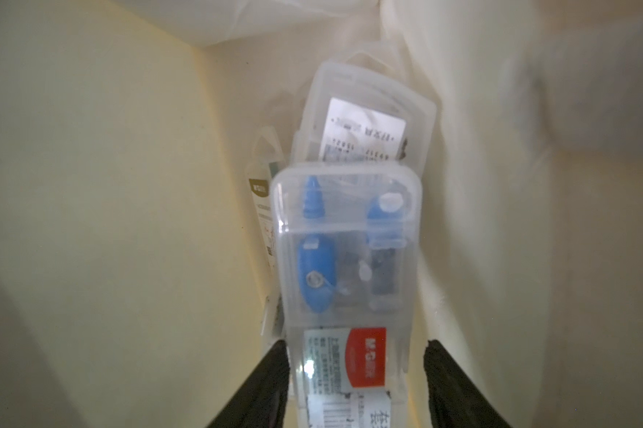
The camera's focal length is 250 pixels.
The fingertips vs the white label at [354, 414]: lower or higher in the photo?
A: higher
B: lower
A
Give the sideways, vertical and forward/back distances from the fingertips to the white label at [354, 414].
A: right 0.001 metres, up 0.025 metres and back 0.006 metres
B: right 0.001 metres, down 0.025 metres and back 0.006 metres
B
